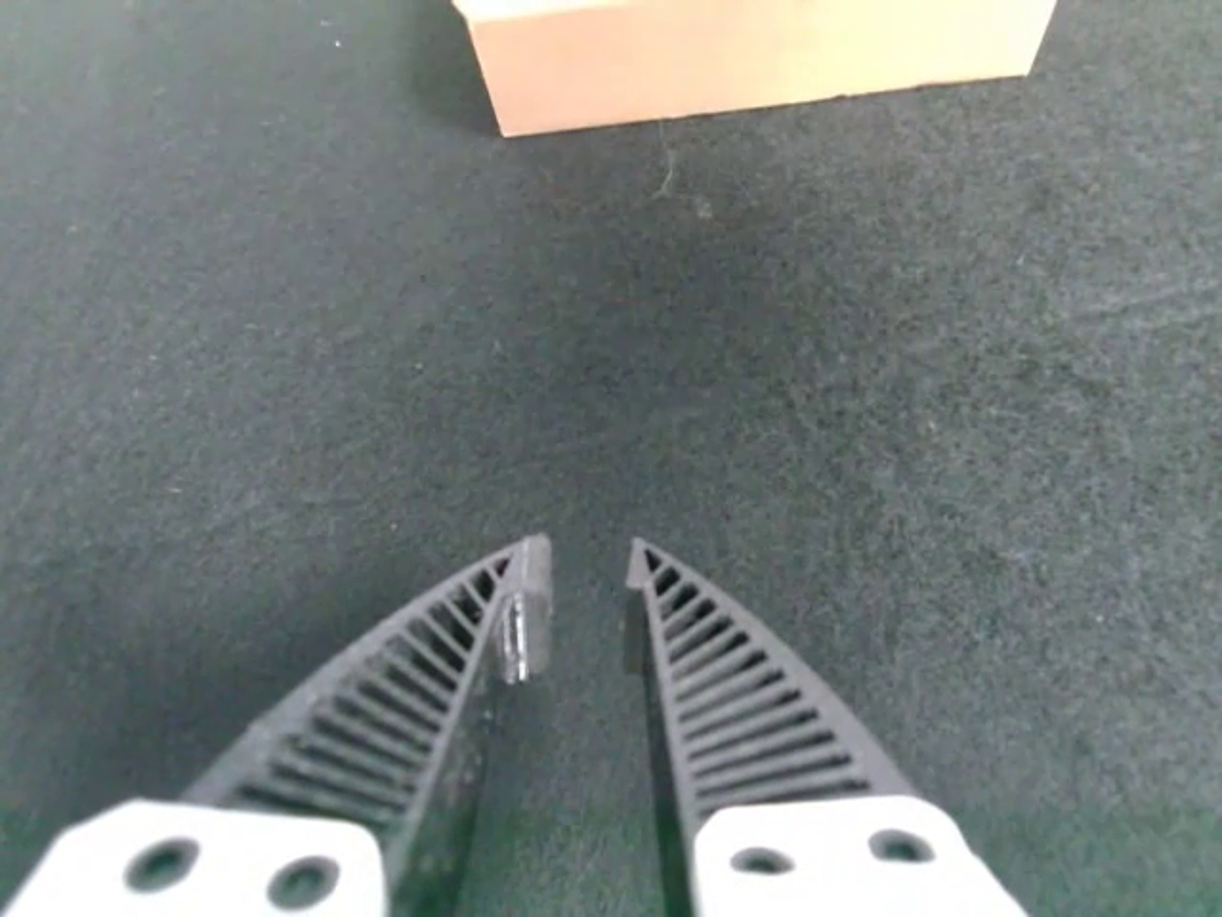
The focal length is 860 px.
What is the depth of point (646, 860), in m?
0.154
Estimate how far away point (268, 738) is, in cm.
8.6
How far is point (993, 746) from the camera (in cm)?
15.7
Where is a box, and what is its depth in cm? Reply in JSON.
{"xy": [764, 60], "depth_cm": 23.5}
